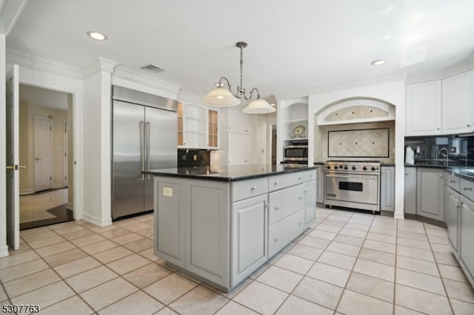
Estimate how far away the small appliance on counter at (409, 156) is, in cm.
395.1
